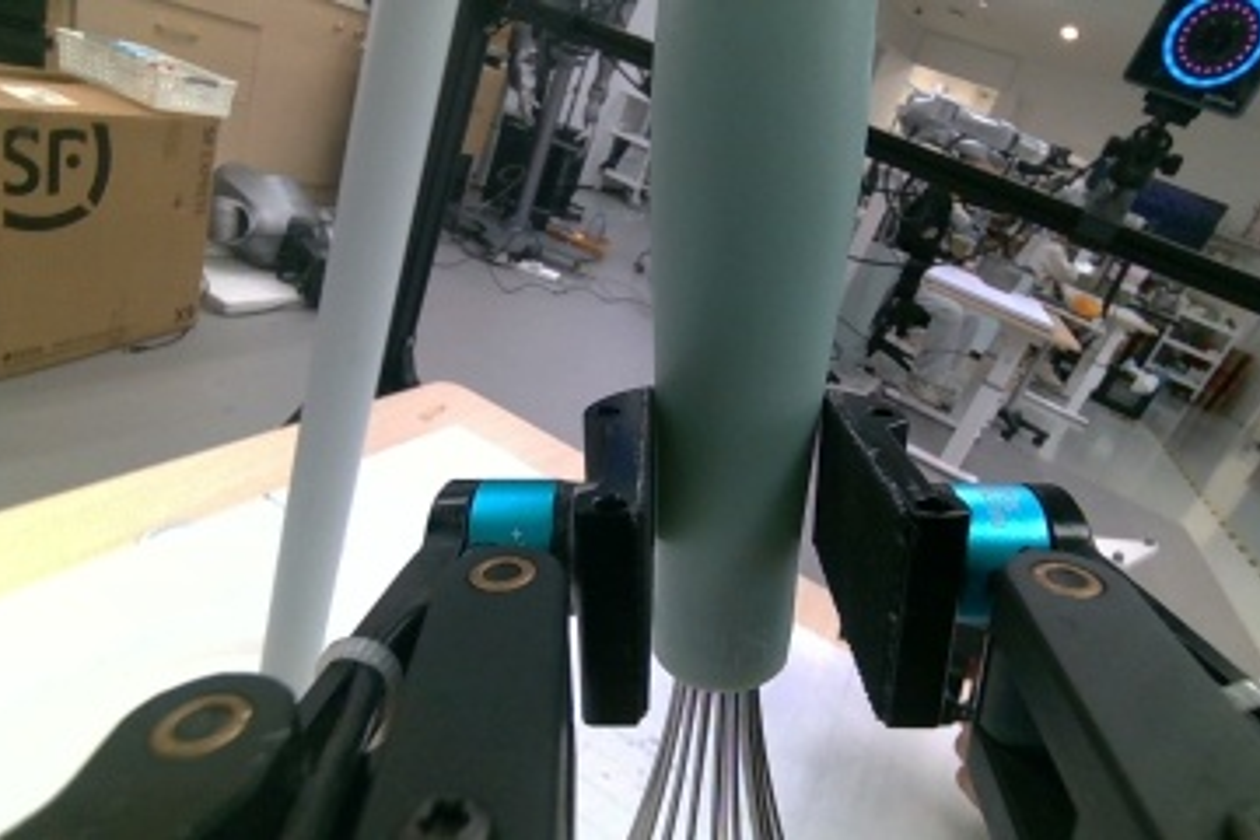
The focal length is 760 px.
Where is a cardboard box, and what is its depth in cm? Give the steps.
Pixel: (64, 169)
Edges: (69, 78), (69, 358)
Apparent size = 358 - 78 = 280 px
Actual size ≈ 56.6 cm
Distance = focal length × actual size / apparent size = 760 × 56.6 / 280 = 153.6 cm
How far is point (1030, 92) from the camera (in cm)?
480.7
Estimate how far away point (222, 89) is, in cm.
169.4
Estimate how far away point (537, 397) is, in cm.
234.1
